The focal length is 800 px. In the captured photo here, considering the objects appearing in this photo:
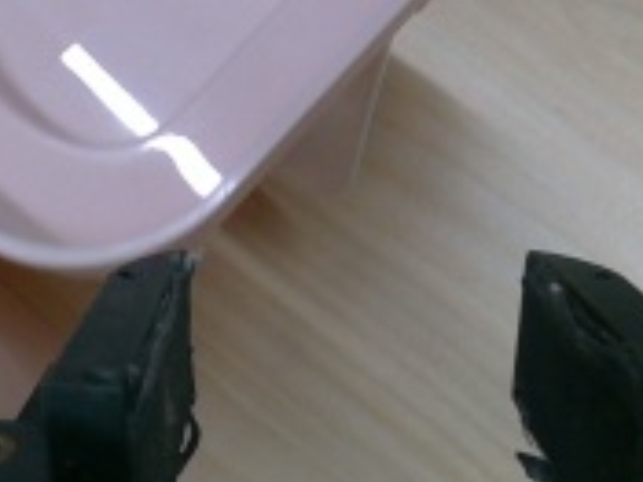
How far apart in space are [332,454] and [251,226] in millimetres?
69

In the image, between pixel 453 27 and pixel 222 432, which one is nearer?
pixel 222 432

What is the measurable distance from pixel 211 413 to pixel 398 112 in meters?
0.104

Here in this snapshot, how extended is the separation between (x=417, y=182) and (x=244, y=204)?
2.01 inches

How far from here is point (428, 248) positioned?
23.1 centimetres

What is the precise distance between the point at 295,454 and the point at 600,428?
14.7 cm

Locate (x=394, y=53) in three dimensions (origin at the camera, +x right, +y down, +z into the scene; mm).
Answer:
(22, -57, 248)

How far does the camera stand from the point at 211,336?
22.6 cm

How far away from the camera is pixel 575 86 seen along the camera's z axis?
0.798 ft

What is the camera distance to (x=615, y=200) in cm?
23.3

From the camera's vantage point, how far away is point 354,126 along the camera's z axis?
9.48 inches

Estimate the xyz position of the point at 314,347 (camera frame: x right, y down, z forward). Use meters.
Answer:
(-0.002, 0.030, 0.225)

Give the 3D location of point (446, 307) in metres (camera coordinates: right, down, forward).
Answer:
(0.035, 0.019, 0.227)

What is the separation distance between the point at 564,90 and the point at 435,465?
117 millimetres

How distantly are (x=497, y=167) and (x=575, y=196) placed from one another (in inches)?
0.92

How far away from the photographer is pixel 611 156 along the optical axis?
9.32 inches

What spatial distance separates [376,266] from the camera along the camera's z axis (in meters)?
0.231

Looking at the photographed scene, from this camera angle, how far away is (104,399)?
0.070 meters

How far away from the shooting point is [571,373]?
0.285 feet
